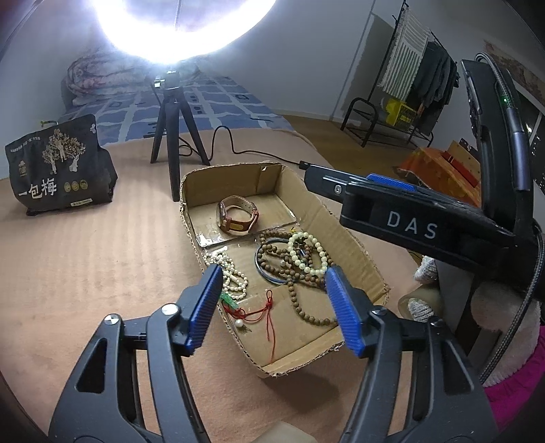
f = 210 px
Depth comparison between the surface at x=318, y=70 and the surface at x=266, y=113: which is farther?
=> The surface at x=318, y=70 sits farther back.
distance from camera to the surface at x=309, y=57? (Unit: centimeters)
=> Estimated at 136.4 cm.
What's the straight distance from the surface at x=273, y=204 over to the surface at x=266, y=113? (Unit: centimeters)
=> Roughly 53.3 cm in a straight line.
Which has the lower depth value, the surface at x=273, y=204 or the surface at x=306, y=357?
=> The surface at x=306, y=357 sits closer.
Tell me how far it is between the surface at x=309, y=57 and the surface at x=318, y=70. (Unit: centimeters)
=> ~16.6 cm
